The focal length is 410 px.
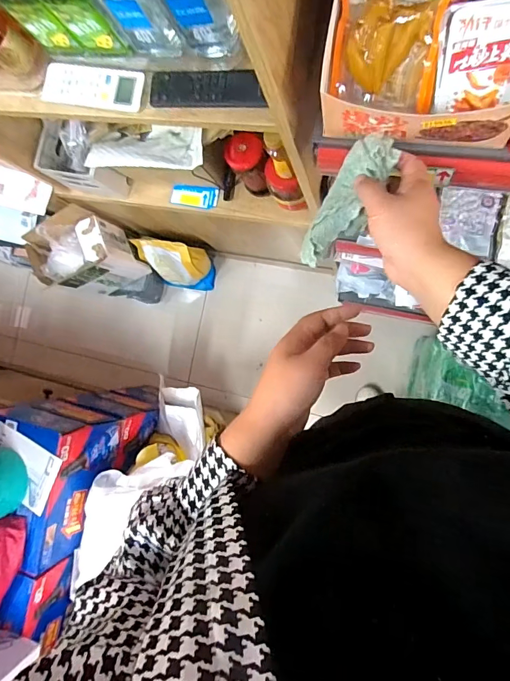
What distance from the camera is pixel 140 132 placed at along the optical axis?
0.72 metres

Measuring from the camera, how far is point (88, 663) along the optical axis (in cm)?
22.5

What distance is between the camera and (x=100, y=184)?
86.7 centimetres

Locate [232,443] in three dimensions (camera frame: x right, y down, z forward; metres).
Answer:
(-0.020, 0.090, 0.360)

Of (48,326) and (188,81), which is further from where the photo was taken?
(48,326)

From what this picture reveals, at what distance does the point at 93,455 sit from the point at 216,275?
75.1 cm

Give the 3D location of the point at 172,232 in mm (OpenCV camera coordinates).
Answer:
(-267, -349, 1328)

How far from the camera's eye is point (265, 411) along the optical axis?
0.36 m

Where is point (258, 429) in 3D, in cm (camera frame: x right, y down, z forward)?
(0.3, 7.7, 35.4)

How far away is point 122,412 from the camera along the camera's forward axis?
1101mm

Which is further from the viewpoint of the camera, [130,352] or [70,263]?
[130,352]

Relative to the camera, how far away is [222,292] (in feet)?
4.78

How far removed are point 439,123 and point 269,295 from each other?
106.8cm

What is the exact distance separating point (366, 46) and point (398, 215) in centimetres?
17.2

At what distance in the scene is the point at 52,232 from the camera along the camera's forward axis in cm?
116.9

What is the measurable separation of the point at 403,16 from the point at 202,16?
0.623ft

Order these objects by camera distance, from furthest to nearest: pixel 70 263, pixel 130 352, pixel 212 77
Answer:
pixel 130 352 → pixel 70 263 → pixel 212 77

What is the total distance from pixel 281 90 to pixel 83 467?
85.8cm

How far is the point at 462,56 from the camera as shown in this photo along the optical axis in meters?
0.37

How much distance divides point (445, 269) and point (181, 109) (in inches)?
13.84

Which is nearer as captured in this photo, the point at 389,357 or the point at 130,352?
the point at 389,357

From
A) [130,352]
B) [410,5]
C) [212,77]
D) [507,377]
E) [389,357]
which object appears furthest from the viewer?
[130,352]

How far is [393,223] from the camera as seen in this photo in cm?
36.4
